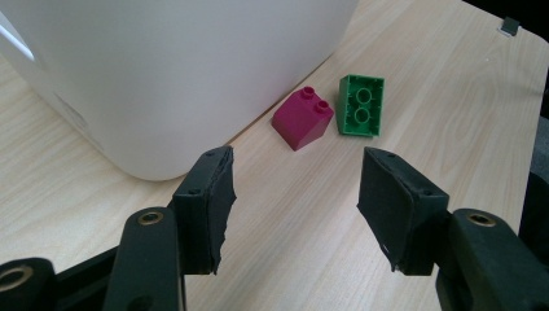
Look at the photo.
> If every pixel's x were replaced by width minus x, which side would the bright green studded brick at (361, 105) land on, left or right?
left
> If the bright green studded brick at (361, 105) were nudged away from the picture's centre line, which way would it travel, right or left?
right
